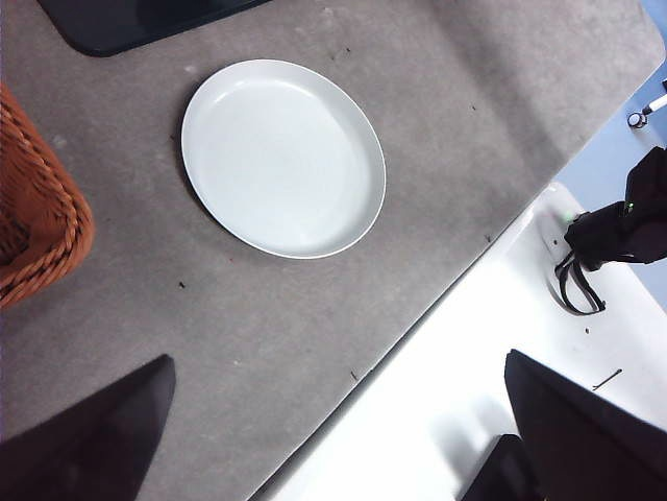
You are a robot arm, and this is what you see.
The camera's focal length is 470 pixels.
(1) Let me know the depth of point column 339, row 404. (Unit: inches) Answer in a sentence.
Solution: From where the picture was taken, point column 339, row 404 is about 15.4 inches away.
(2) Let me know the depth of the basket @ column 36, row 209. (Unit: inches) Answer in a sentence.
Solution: From where the picture was taken, the basket @ column 36, row 209 is about 11.7 inches away.
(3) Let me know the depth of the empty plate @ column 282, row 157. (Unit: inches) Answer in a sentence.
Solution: From where the picture was taken, the empty plate @ column 282, row 157 is about 16.8 inches away.
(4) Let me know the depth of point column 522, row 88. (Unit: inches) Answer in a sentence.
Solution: From where the picture was taken, point column 522, row 88 is about 24.1 inches away.
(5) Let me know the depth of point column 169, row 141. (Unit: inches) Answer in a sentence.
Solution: From where the picture was taken, point column 169, row 141 is about 15.2 inches away.
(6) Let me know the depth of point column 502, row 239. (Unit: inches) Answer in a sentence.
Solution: From where the picture was taken, point column 502, row 239 is about 20.5 inches away.
